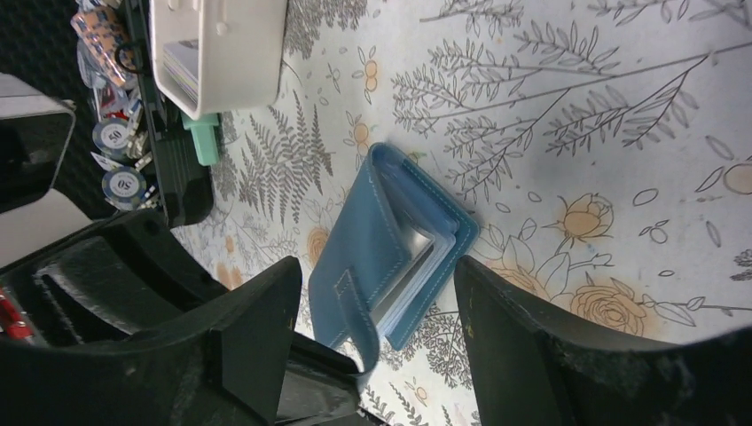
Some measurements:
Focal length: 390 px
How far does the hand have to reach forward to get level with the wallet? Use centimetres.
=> 2.2 centimeters forward.
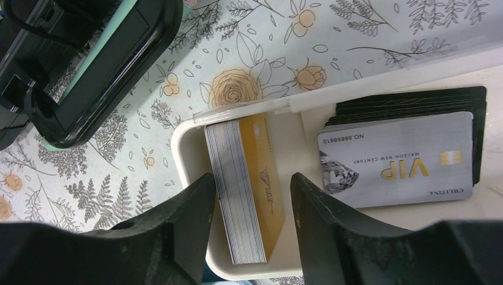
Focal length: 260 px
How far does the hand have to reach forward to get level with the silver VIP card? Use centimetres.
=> 1.2 centimeters forward.
